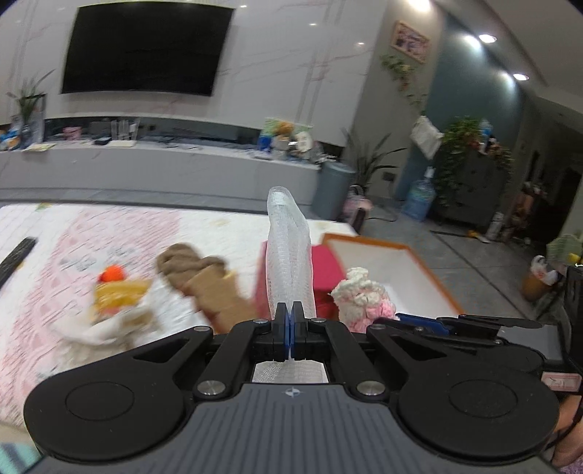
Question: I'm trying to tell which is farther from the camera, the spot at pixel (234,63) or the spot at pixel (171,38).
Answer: the spot at pixel (234,63)

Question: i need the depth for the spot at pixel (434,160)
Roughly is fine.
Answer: 246 centimetres

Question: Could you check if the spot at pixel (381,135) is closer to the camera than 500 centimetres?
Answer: yes

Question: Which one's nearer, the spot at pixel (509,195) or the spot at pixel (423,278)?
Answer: the spot at pixel (423,278)

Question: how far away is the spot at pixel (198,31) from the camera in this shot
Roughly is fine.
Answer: 127 centimetres

